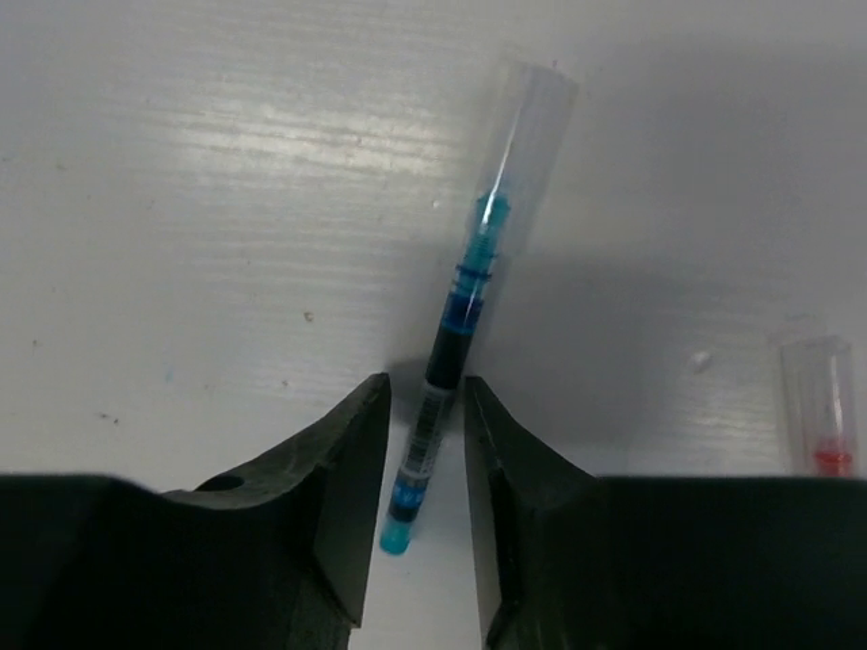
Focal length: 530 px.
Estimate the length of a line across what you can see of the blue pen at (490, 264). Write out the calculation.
Physical size ≈ 12.6 cm
Opposite edges: (418, 513), (548, 69)
Size in pixels = √((548 - 418)² + (513 - 69)²) = 463 px
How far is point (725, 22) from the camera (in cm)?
11.8
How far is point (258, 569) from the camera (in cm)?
5.6
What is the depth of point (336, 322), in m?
0.15
